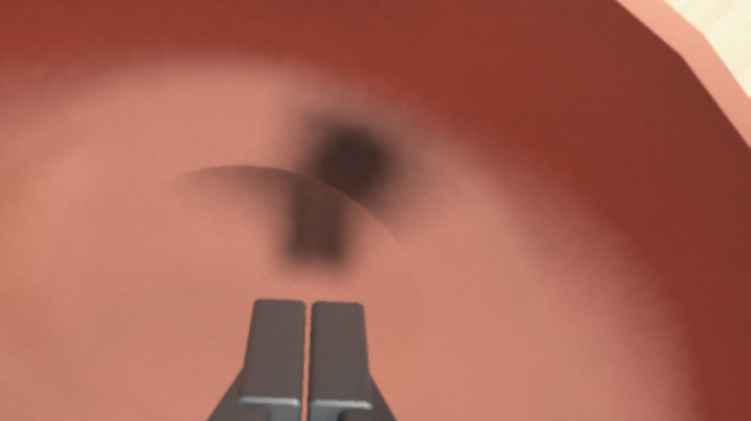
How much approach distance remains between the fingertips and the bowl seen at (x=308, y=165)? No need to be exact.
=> 3 centimeters
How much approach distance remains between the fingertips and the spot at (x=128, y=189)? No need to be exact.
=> 3 centimeters
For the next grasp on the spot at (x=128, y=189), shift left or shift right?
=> Left
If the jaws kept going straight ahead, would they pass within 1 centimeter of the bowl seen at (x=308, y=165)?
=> Nope
